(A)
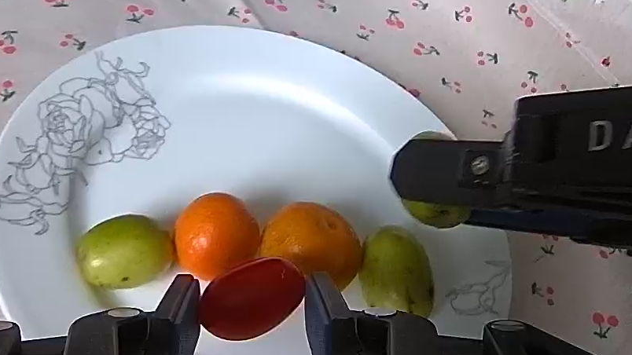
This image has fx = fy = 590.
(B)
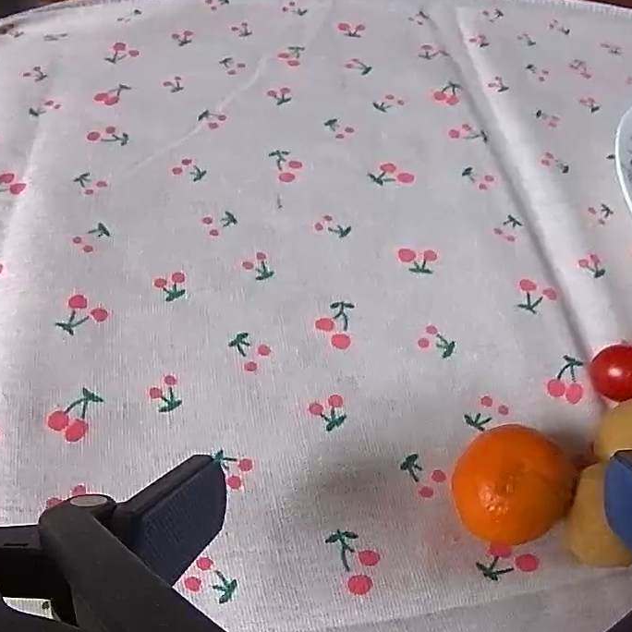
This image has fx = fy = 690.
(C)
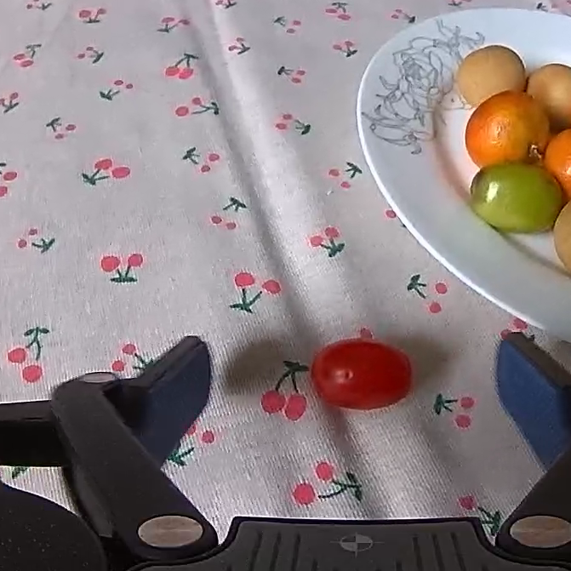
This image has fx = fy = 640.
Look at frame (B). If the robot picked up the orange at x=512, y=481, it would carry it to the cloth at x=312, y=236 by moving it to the left in the frame.
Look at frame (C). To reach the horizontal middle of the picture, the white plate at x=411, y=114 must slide left.
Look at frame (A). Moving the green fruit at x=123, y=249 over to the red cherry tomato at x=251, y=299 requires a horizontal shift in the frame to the right.
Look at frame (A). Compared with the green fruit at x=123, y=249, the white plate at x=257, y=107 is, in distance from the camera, farther.
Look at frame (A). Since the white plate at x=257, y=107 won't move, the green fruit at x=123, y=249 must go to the right in the image to meet it.
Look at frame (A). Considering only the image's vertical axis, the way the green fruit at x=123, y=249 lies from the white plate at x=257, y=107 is down.
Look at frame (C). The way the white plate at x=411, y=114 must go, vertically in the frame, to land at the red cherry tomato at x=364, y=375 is down.
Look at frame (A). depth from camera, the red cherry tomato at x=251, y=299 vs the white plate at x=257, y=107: closer
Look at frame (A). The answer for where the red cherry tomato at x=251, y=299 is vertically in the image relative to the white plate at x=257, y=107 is down.
